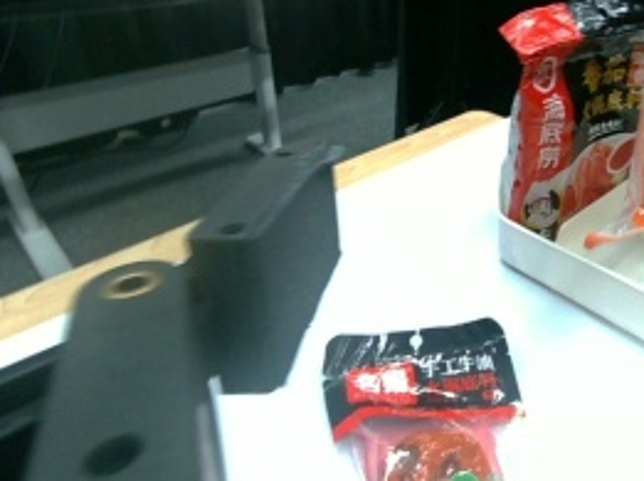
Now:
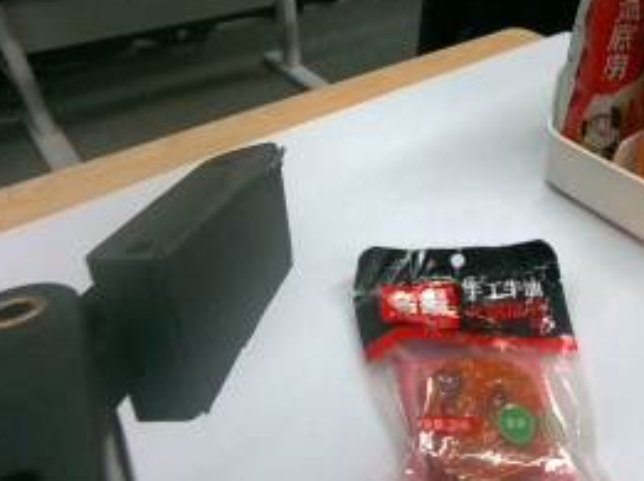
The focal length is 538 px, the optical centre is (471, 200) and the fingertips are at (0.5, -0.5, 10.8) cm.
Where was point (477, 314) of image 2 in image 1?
[434, 390]
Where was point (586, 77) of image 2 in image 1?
[523, 168]
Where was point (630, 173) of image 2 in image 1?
[570, 252]
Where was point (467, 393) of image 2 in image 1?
[422, 464]
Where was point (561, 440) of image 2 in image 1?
out of view
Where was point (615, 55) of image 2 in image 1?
[547, 148]
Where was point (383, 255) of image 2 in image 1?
[348, 341]
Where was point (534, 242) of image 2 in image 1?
[483, 320]
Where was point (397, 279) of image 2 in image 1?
[362, 362]
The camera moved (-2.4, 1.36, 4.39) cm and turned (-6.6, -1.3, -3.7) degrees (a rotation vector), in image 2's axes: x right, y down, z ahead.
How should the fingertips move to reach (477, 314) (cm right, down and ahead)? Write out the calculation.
Match in image 1: (434, 390)
Lens distortion: small
Without the rotation = (434, 390) rotated by (6.6, 1.3, 3.7) degrees = (437, 320)
Shift in x = 437 - 477 = -40 px
Pixels from centre = 437 - 471 = -34 px
Depth = (focal length · move right - pixels from centre · move ahead) / shift = (538 · (-2.4) - (-34) · 4.39) / (-40) = (-1291.2 - (-149.26)) / (-40) = -1141.94 / (-40) = 28.5 cm
Right of the camera = (x - centre x) · depth / focal length = (477 - 471) · 28.5 / 538 = 0.3 cm
Down from the camera = (y - centre y) · depth / focal length = (314 - 200) · 28.5 / 538 = 6.0 cm
From the fingertips = (right, down, depth) - fingertips = (0.3, 6.0, 28.5) - (0.5, -0.5, 10.8) = (-0.2, 6.5, 17.7) cm
If I closed now, would that point be between the fingertips? no
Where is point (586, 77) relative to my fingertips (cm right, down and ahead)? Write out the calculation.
Match in image 1: (523, 168)
Lens distortion: small
Without the rotation = (523, 168) rotated by (6.6, 1.3, 3.7) degrees = (540, 109)
Shift in x = 540 - 586 = -46 px
Pixels from centre = 540 - 471 = 69 px
Depth = (focal length · move right - pixels from centre · move ahead) / shift = (538 · (-2.4) - 69 · 4.39) / (-46) = (-1291.2 - 302.91) / (-46) = -1594.11 / (-46) = 34.7 cm
Right of the camera = (x - centre x) · depth / focal length = (586 - 471) · 34.7 / 538 = 7.4 cm
Down from the camera = (y - centre y) · depth / focal length = (77 - 200) · 34.7 / 538 = -7.9 cm
From the fingertips = (right, down, depth) - fingertips = (7.4, -7.9, 34.7) - (0.5, -0.5, 10.8) = (6.9, -7.4, 23.9) cm
If I closed now, would that point be between the fingertips? no
